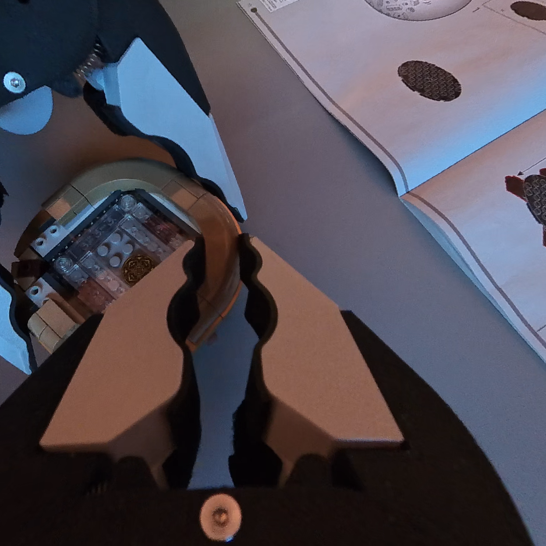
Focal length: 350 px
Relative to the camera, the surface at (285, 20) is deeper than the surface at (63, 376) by 19.2 cm.
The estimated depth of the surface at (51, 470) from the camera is 5.5 cm.
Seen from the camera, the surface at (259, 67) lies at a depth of 24.7 cm.
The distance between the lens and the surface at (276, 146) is 22.8 cm.
